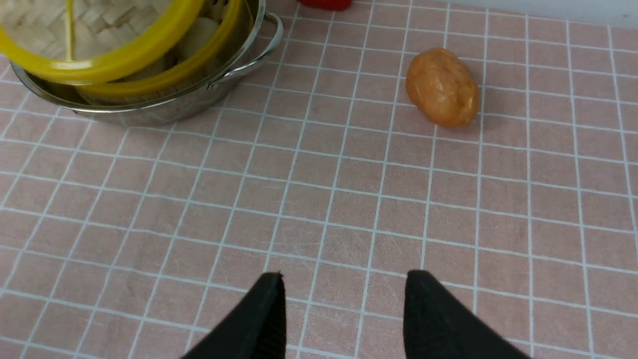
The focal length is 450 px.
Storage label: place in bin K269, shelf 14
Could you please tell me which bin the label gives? K269
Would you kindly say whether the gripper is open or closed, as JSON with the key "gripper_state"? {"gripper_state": "open"}
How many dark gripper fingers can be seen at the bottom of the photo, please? Two fingers
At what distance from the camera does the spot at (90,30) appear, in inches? 15.5 inches
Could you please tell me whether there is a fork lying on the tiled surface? No, there is no fork in view on the tiled surface.
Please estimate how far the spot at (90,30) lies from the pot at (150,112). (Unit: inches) 3.5 inches
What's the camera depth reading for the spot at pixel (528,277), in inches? 16.2 inches
